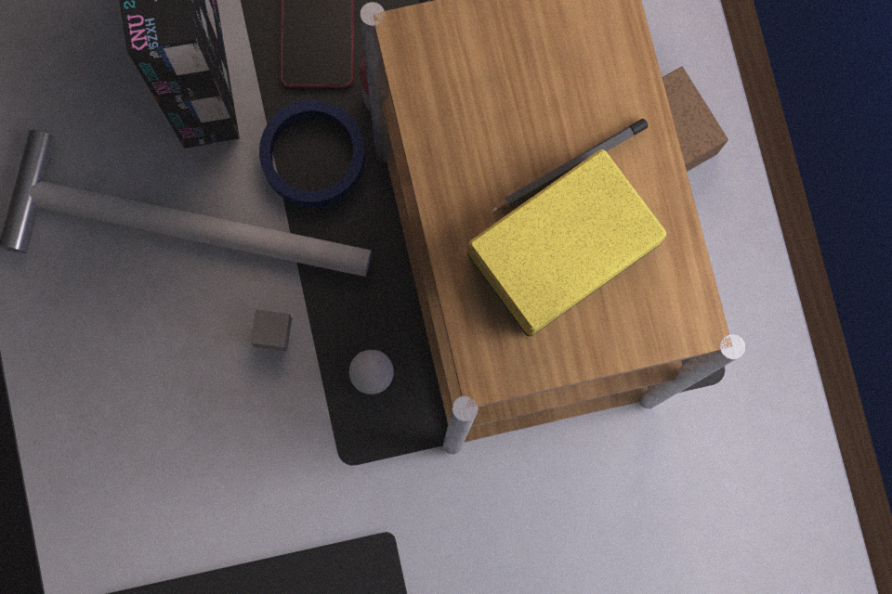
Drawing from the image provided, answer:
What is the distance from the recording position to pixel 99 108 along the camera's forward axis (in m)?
1.430

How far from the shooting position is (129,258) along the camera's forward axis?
1.408 m

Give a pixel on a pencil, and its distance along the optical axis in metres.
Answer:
(571, 164), 1.030 metres

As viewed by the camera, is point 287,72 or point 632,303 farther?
point 287,72

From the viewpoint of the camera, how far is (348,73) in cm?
143.0

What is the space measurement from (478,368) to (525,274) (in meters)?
0.073

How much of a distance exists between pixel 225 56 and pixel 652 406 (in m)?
0.509

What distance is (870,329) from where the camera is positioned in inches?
75.33

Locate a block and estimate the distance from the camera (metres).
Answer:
(271, 330), 1.369 metres

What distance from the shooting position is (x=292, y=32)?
1436 mm

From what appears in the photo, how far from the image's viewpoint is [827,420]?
1.395m

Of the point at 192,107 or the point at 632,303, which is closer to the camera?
the point at 632,303

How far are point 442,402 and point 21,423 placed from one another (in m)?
0.380

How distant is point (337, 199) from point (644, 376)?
1.193 ft

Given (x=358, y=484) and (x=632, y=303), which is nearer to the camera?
(x=632, y=303)

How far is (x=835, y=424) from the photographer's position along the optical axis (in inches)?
79.04

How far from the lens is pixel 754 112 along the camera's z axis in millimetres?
2073

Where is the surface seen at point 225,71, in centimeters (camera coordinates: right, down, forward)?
(-20.0, -20.5, 139.4)

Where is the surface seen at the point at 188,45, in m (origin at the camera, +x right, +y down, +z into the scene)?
(-0.194, -0.189, 1.155)
